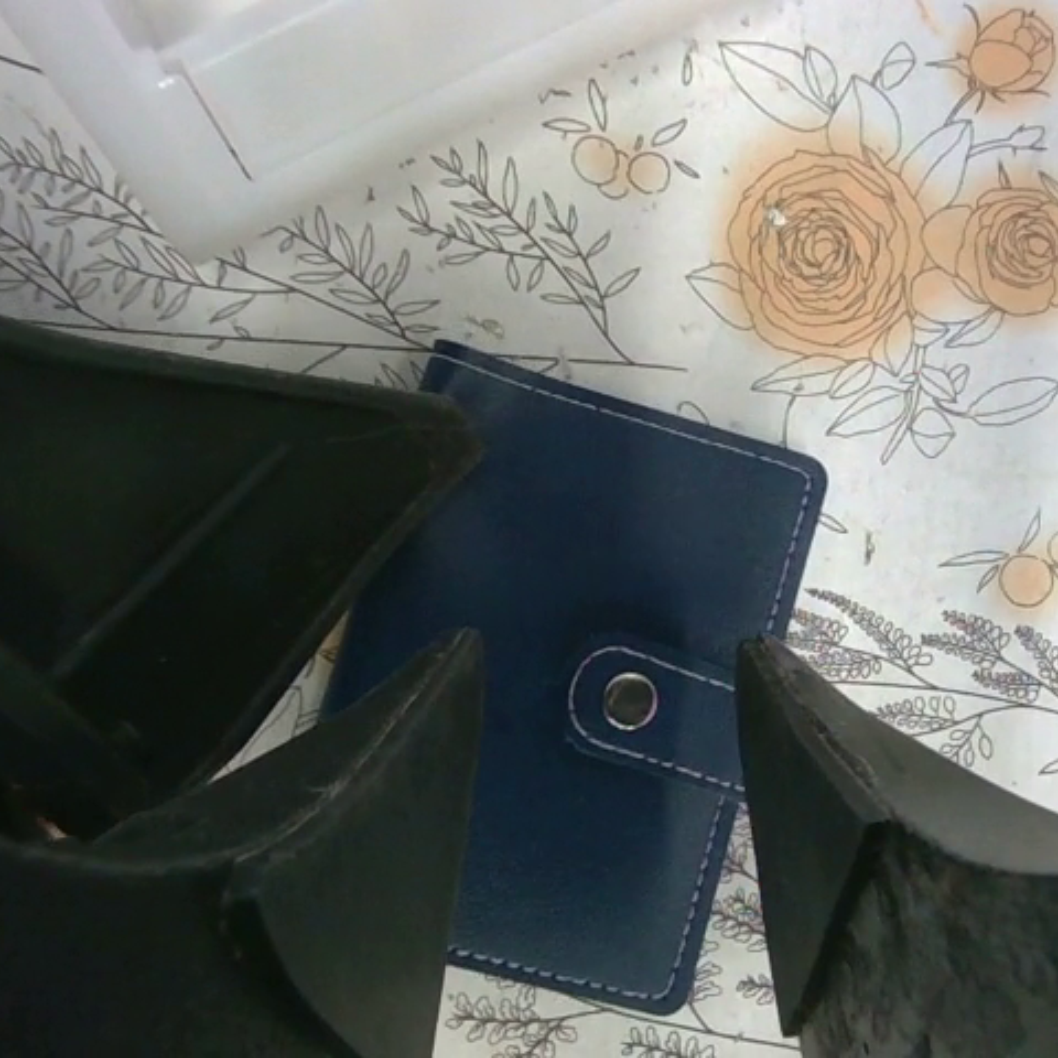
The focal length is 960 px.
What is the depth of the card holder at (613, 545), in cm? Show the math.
Real size: about 10.6 cm
Edge pixels: (475, 969), (628, 403)
Size in pixels = sqrt((628 - 475)^2 + (969 - 403)^2) = 586 px
Distance from the camera = focal length * real size / size in pixels = 960 * 10.6 / 586 = 17.4 cm
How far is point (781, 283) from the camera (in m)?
0.187
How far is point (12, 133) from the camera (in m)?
0.170
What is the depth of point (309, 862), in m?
0.068
